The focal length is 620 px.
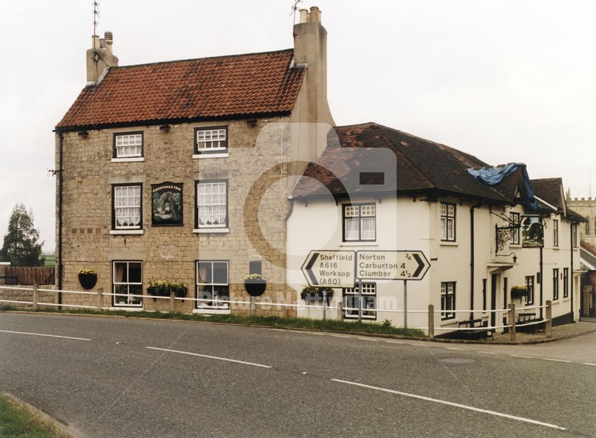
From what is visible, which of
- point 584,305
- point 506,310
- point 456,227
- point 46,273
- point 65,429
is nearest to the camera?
point 65,429

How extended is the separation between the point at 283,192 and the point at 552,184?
61.4 feet

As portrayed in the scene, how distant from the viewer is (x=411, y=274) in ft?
65.6

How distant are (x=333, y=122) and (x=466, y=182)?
7.21 m

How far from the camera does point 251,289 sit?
25.2 m

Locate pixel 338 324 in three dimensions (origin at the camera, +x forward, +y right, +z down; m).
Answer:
(21.23, 1.37, 3.60)

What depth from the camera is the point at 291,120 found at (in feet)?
83.0

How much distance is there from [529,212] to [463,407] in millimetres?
25136

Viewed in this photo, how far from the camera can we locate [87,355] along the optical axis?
46.8ft

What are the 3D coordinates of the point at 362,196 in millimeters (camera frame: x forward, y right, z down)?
(23844, 2471, -877)

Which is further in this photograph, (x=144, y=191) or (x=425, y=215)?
(x=144, y=191)

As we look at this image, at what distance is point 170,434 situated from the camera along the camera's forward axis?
846cm

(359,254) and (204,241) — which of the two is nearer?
(359,254)

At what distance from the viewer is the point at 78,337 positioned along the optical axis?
17.1 metres

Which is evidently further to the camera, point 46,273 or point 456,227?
point 46,273

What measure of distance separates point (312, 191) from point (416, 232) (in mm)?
4541

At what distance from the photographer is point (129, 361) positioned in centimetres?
1348

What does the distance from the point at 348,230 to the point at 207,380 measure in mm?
13493

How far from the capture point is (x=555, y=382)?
11.8m

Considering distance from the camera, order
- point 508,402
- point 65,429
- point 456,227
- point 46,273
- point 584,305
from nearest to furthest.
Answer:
point 65,429
point 508,402
point 456,227
point 46,273
point 584,305

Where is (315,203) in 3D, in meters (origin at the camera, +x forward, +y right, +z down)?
(24.89, 0.70, -0.61)

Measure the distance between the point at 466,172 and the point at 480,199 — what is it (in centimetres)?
385

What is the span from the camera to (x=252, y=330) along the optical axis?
19984 millimetres
